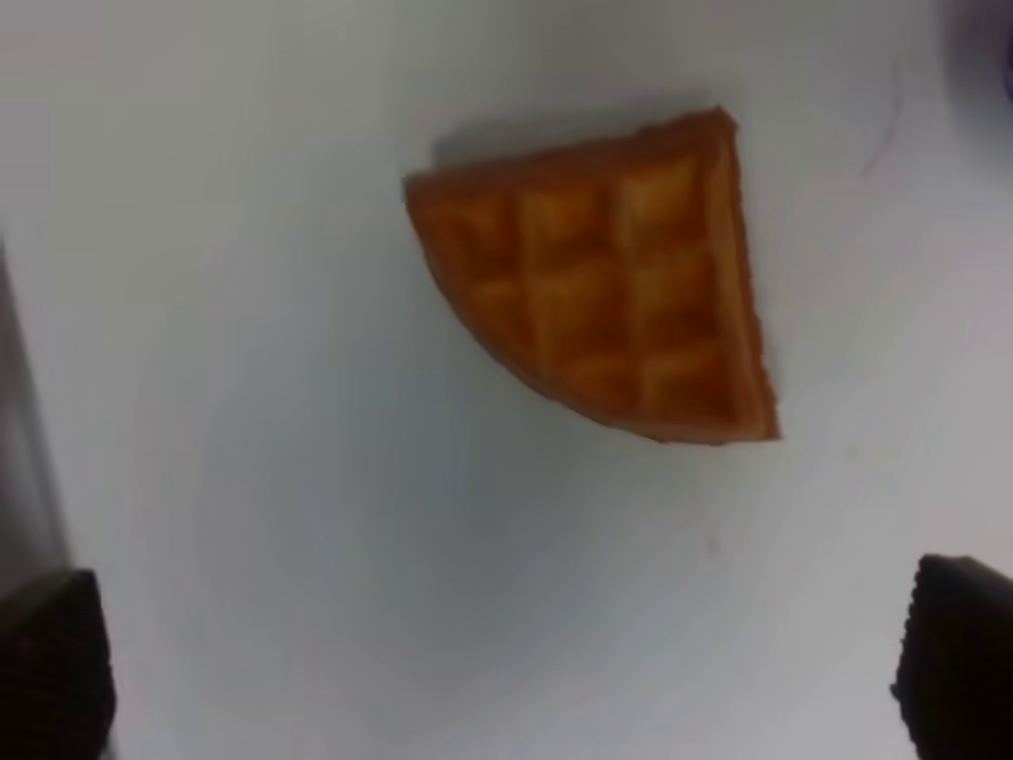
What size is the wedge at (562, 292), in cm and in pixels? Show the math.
Physical size: about 7.2 cm
Endpoints: (453, 308), (749, 266)
Size in the image = sqrt((749 - 453)^2 + (308 - 266)^2) = 299 px
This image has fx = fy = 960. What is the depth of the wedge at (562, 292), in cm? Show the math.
Distance = focal length * physical size / size in the image = 960 * 7.2 / 299 = 23.1 cm
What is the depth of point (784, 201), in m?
0.240
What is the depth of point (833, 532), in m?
0.248
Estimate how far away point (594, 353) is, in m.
0.231
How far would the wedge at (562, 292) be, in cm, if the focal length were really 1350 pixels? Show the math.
Distance = focal length * physical size / size in the image = 1350 * 7.2 / 299 = 32.5 cm
